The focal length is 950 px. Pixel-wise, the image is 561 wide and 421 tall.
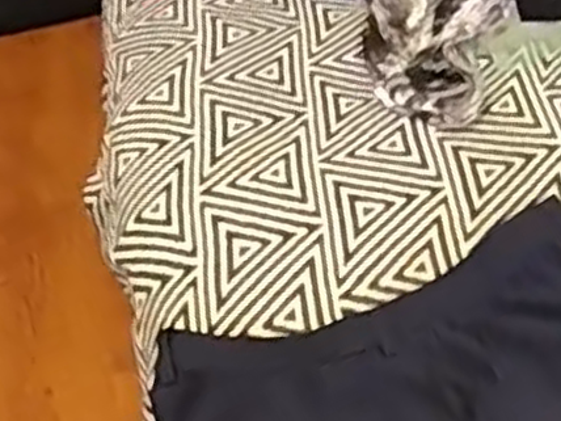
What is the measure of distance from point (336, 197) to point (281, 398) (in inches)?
8.51

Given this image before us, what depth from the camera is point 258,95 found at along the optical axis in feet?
3.07

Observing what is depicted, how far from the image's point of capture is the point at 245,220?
0.82 meters

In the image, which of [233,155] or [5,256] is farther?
[5,256]

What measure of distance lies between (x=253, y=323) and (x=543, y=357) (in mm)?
235

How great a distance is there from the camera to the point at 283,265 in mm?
793

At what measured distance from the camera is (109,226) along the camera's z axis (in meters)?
0.90

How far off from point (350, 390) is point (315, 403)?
2.7 cm

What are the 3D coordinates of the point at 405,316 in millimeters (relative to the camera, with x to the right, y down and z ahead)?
(95, 81, 715)

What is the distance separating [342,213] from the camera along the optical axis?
82.0 cm

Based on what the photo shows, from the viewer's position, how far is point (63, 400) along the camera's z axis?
1.18 metres

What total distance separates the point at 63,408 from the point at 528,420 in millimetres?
704

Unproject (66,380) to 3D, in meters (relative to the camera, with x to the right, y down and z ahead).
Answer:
(-0.262, 0.210, 1.199)

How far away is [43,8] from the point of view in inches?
65.93

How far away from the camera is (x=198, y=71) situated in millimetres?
955

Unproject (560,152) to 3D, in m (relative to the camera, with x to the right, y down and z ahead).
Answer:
(0.251, -0.052, 0.829)

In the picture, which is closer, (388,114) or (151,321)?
(151,321)

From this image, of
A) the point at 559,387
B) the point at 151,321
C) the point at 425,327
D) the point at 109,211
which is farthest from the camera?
the point at 109,211

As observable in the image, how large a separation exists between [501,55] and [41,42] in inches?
36.84

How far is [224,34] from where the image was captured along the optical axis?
39.32 inches

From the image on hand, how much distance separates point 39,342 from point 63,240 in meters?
0.17

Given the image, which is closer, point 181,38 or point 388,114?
point 388,114

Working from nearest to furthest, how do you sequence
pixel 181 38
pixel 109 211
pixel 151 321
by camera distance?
pixel 151 321 → pixel 109 211 → pixel 181 38
